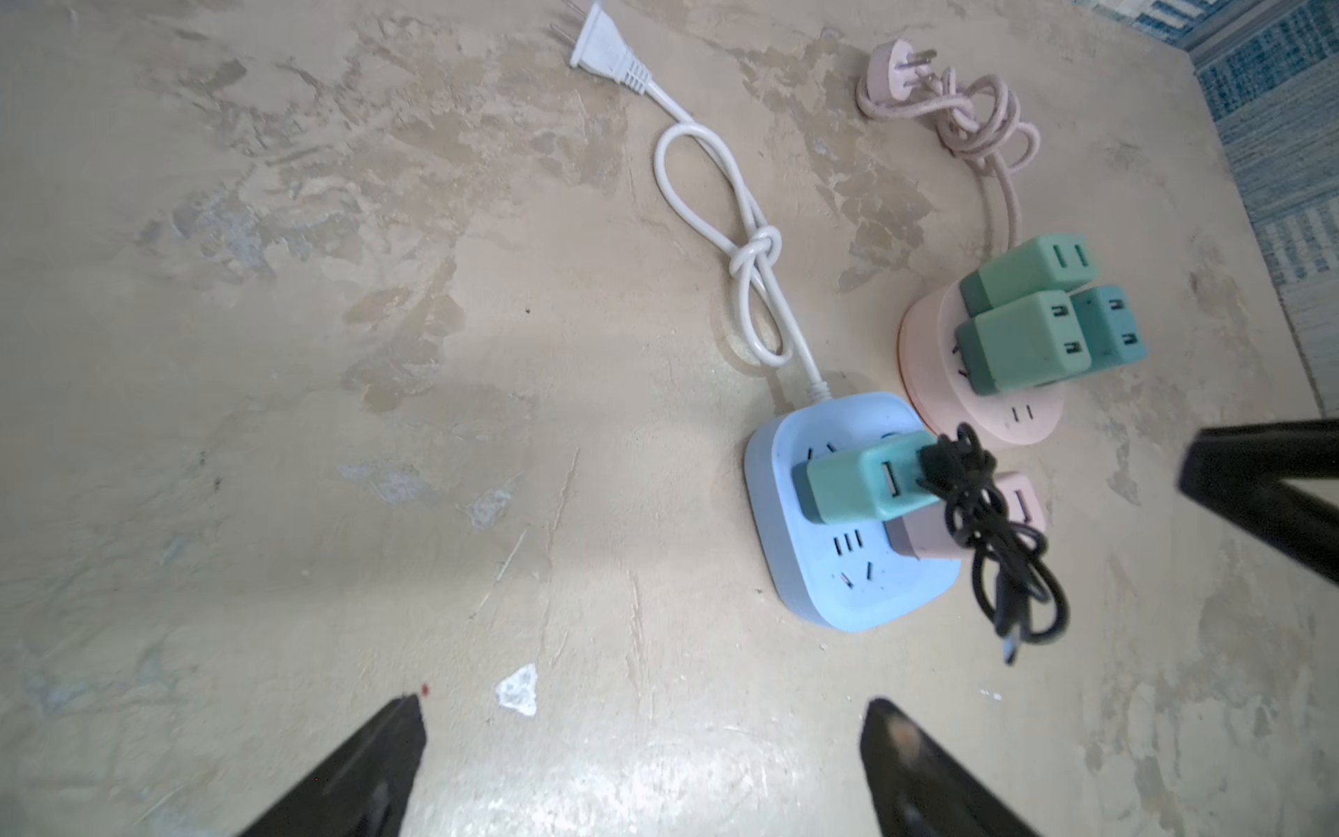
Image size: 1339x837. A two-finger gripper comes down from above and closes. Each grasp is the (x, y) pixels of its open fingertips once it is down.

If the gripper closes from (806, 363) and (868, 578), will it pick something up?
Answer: No

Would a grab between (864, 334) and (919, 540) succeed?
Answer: No

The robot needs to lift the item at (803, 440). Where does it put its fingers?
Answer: [[864, 656], [1008, 478]]

